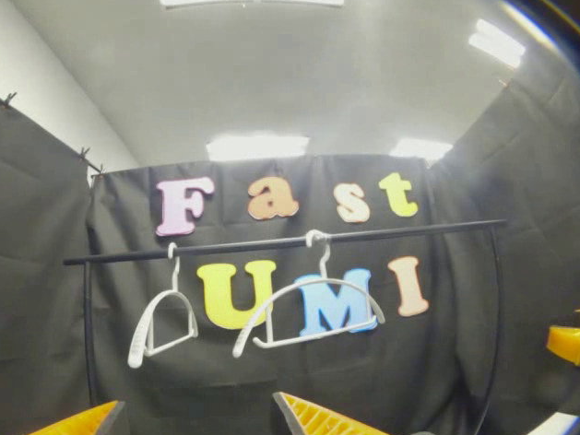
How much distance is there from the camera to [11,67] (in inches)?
33.94

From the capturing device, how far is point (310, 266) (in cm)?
125.7

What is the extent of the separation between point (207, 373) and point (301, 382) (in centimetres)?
36.4

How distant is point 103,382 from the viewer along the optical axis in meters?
0.825

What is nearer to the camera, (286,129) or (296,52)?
(296,52)

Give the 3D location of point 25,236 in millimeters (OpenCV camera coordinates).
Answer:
(-938, 50, 745)

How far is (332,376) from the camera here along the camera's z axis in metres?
1.002

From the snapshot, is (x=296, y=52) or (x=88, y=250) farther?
(x=296, y=52)

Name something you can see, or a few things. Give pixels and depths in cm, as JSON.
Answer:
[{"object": "ceiling", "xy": [263, 64], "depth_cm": 202.7}, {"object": "thin dark rail", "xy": [281, 242], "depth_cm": 51.4}]

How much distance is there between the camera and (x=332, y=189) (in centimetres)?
148.6

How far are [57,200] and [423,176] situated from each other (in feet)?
6.369

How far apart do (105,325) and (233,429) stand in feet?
2.404

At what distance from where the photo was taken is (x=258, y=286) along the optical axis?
3.904ft

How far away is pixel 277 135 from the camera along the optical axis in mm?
2969

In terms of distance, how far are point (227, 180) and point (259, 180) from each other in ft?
0.526

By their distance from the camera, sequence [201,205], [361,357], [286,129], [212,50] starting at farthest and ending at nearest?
[286,129] → [212,50] → [201,205] → [361,357]

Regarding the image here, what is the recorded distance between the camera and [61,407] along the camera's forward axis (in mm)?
614

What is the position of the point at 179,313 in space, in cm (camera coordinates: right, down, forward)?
(-42.1, 43.3, 103.9)
